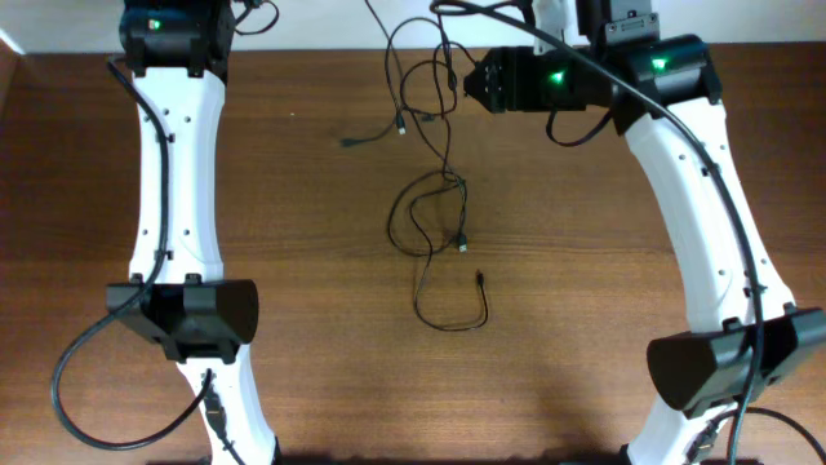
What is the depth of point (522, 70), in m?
0.611
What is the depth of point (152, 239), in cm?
48.1
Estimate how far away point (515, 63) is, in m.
0.606
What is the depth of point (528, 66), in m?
0.615
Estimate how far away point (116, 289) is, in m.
0.478
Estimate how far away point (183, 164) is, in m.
0.484
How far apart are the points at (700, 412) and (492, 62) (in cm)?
39.1
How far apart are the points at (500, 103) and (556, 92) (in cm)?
6.3
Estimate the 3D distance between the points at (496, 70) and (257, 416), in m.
0.464
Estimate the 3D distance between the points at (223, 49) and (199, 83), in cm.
4.5
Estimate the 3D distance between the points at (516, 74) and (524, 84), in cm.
1.5
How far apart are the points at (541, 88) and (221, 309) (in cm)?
38.3
